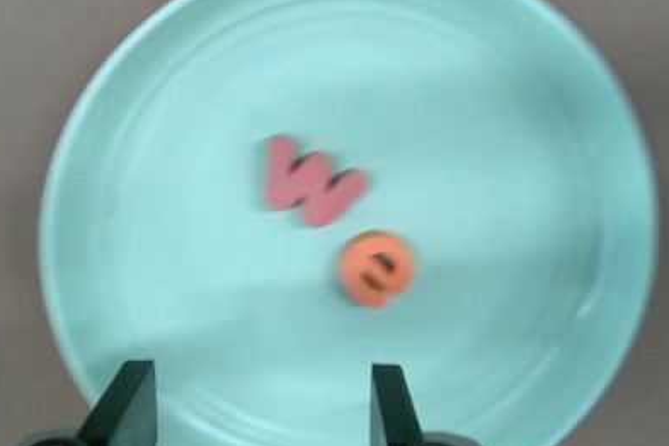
Measured at the fingertips, my distance to the blue plate at <409, 63> is 0.12 m.
